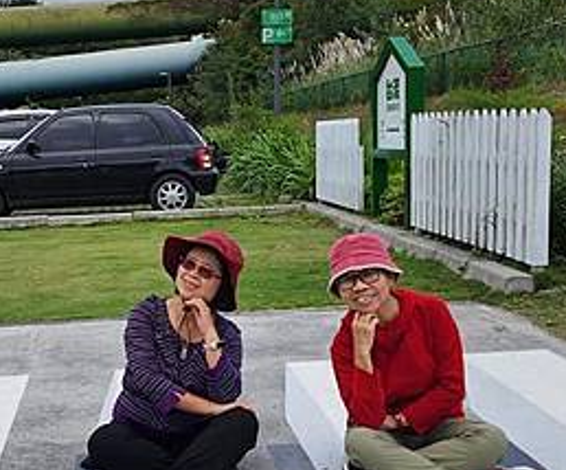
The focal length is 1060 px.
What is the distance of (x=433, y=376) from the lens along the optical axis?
3612 millimetres

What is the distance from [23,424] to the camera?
4.66 m

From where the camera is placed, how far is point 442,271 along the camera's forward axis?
8869 millimetres

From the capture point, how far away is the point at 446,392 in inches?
141

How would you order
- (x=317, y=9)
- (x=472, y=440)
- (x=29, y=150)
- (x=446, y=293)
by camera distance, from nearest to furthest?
1. (x=472, y=440)
2. (x=446, y=293)
3. (x=29, y=150)
4. (x=317, y=9)

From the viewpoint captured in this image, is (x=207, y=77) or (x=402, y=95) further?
(x=207, y=77)

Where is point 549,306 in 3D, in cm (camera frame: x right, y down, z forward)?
(179, 48, 719)

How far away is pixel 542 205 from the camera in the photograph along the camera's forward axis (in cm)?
761

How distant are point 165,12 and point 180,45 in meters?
4.40

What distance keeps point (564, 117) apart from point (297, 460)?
12.3 meters

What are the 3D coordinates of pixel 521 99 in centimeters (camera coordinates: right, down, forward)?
(349, -198, 1581)

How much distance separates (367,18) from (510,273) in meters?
34.8

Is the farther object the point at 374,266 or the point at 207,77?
the point at 207,77

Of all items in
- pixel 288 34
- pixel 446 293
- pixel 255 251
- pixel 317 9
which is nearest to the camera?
pixel 446 293

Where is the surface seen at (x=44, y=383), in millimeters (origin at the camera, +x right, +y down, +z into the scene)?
(-1247, 776, 5469)

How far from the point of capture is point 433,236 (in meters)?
10.2

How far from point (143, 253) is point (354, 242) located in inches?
289

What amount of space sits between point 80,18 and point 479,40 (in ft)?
151

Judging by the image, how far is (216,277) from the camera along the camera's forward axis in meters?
3.76

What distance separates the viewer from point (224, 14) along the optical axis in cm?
5877

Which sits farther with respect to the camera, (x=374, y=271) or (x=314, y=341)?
(x=314, y=341)

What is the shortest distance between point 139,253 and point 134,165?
473 centimetres

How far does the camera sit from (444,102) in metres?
14.3
